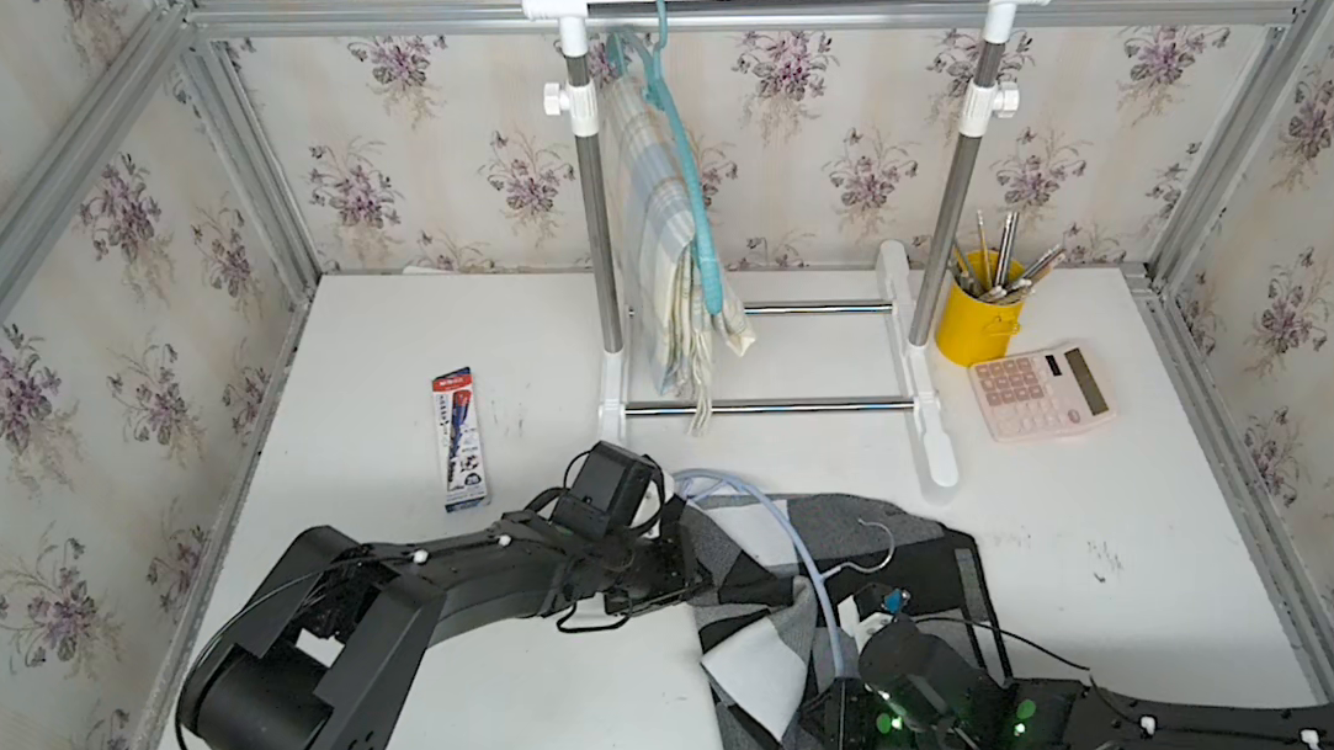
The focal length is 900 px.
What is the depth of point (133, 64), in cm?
86.4
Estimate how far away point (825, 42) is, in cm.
103.8
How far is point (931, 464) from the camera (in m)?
0.989
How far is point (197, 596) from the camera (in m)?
0.976
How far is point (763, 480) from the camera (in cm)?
101.6
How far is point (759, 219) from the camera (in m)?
1.211
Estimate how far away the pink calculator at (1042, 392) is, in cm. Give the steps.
Endpoints: (982, 404), (1101, 381)
Physical span ≈ 14.2 cm
Span in pixels = √((1101 − 982)² + (404 − 381)²) = 121 px
Depth = focal length × physical span / span in pixels = 900 × 14.2 / 121 = 105.6 cm
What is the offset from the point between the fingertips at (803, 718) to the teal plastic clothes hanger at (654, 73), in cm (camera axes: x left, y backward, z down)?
13.6, 3.8, -58.5
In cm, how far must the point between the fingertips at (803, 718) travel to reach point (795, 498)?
24.0
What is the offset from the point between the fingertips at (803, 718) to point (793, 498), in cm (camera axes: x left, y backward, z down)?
-0.6, -16.1, -17.8
